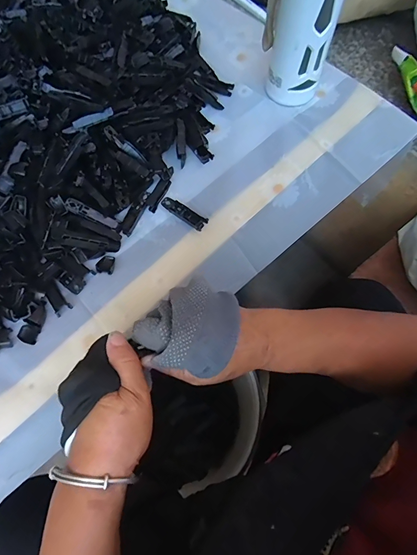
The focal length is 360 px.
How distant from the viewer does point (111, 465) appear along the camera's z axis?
0.259 m

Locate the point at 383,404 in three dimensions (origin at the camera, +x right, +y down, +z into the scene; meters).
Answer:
(0.144, 0.105, 0.301)

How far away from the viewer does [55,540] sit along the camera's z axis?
0.814ft

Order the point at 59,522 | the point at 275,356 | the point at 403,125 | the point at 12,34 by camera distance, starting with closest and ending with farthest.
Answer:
the point at 59,522 < the point at 275,356 < the point at 12,34 < the point at 403,125

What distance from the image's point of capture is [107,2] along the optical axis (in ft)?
1.627

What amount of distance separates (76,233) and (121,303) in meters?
0.093

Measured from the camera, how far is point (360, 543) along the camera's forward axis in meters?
0.216

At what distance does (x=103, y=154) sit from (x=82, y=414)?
0.306m

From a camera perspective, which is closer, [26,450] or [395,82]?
[26,450]

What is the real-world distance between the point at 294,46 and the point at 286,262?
0.582m

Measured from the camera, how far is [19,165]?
39.8cm

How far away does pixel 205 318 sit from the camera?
299mm

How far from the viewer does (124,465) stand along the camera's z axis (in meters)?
0.264

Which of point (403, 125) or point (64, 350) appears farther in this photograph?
point (403, 125)

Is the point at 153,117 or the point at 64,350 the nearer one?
the point at 64,350

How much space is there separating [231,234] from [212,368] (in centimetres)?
18.9

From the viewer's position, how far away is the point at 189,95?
48.8 centimetres

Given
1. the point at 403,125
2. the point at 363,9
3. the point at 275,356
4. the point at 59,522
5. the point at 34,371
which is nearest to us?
the point at 59,522

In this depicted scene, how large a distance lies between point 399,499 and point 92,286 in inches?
13.01

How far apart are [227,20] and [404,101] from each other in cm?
33.9

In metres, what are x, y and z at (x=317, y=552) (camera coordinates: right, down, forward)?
(0.066, 0.166, 0.223)

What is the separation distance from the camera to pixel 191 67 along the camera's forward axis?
500 millimetres

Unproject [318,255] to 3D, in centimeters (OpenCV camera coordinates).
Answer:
(29.3, -5.9, 95.7)
